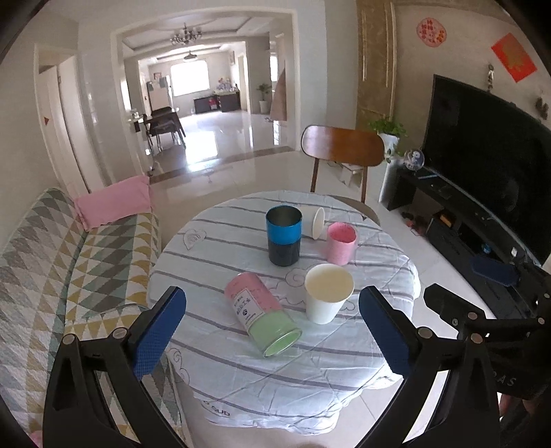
To slide the pink cushion near (125, 198) to the nearest side edge of the photo, which way should it move, right or left? Answer: left
Does hugging the left side of the frame give less or more clearance from the pink cushion near (125, 198) than hugging the right side? Answer: less
